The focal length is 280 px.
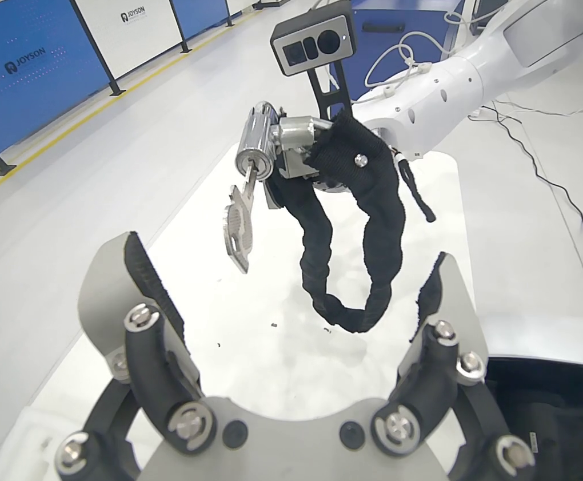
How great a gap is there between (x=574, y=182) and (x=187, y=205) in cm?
196.0

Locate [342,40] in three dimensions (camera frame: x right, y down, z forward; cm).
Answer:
(4.0, -15.7, 21.0)

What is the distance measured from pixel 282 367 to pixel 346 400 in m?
0.093

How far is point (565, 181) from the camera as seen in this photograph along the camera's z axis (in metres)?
1.396

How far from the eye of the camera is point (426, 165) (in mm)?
636

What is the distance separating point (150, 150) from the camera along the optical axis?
82.57 inches

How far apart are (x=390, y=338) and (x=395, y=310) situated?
1.83 inches

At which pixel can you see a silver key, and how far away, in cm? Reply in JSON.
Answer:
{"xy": [239, 222], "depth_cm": 10.7}

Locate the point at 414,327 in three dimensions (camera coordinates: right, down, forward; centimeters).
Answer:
(17.8, 12.6, 38.8)

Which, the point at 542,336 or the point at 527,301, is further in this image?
the point at 527,301

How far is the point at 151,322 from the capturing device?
7.8 centimetres

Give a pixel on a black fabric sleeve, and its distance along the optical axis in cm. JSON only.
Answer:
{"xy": [371, 257], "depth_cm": 18.9}

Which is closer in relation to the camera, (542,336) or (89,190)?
(542,336)

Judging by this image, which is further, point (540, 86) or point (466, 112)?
point (540, 86)

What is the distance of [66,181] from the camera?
1.952 meters

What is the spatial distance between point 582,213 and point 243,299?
1.731m

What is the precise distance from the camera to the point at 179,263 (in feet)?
1.712

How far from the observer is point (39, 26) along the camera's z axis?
2183 mm

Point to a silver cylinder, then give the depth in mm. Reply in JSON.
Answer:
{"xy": [254, 144], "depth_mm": 127}

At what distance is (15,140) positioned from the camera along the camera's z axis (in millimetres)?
2227
